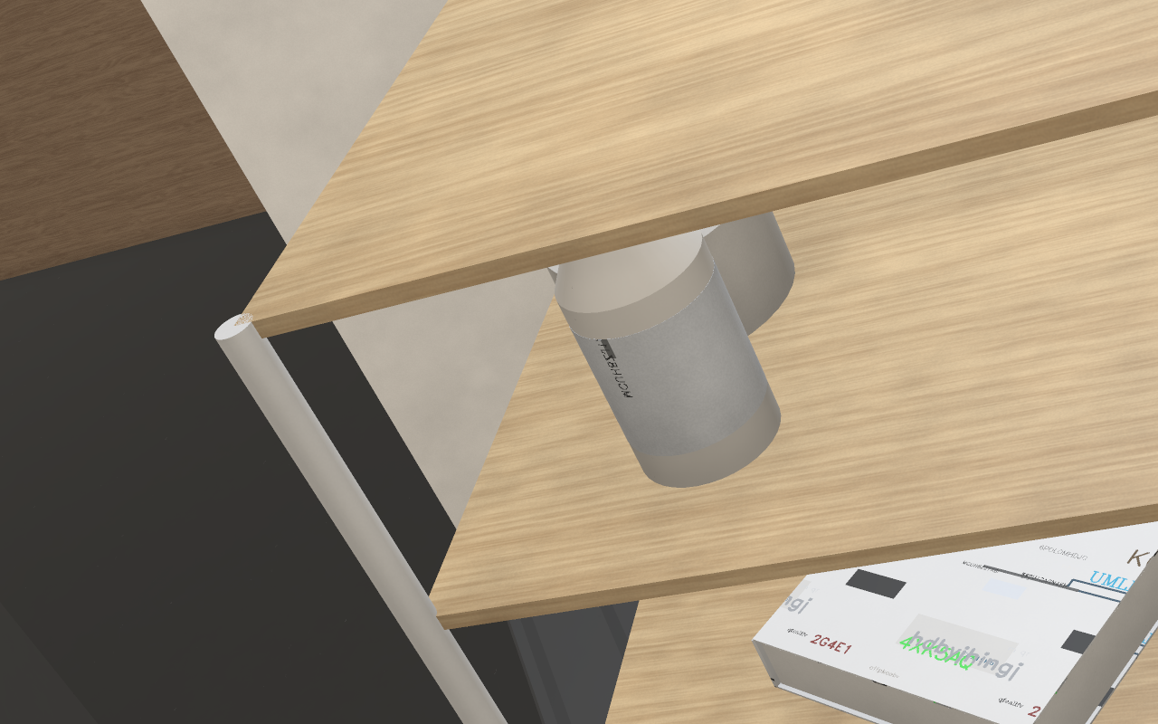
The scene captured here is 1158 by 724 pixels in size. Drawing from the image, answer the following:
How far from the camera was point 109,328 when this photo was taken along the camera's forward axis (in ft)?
12.639

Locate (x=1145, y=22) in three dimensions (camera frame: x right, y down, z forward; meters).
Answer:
(0.151, -0.090, 0.445)

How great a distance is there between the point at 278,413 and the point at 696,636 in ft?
0.871

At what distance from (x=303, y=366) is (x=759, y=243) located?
269.1 cm

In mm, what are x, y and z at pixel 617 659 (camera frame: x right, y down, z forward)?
(22, 171, 965)

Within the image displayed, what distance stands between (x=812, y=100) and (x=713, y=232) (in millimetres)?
149

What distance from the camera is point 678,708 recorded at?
0.704 meters

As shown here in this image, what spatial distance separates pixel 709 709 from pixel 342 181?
0.270 meters

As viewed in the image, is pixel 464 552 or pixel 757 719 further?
pixel 757 719

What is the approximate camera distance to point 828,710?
667 millimetres

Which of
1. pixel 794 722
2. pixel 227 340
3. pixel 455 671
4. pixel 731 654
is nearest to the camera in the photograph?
pixel 227 340

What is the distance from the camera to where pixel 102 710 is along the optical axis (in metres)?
2.594

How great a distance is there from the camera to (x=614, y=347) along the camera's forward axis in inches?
22.19

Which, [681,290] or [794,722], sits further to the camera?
[794,722]

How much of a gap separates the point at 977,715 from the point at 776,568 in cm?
11.0

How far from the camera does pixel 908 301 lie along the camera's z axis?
0.631 m

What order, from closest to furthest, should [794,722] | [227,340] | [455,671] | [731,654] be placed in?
[227,340] < [455,671] < [794,722] < [731,654]

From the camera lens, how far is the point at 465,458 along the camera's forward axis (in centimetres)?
110.0

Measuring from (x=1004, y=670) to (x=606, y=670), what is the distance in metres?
0.386

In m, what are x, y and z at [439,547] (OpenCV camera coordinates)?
(-0.215, 0.285, 2.574)

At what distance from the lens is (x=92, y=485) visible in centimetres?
323.9

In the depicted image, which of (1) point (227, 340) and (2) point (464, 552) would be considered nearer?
(1) point (227, 340)

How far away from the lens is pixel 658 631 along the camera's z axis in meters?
0.749
